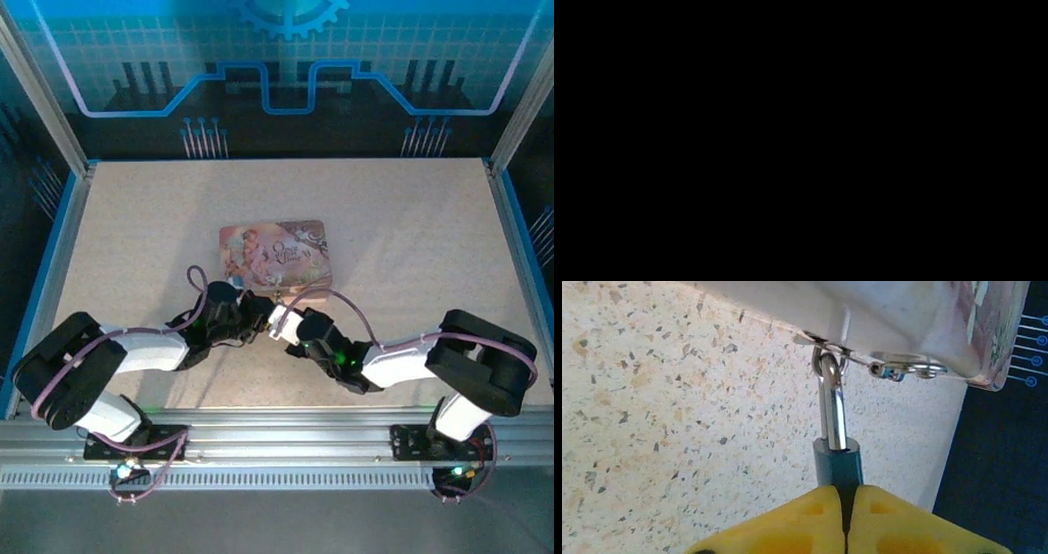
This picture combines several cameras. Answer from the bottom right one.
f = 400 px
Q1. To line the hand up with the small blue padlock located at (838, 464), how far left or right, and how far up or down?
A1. Left by 0.002 metres and up by 0.012 metres

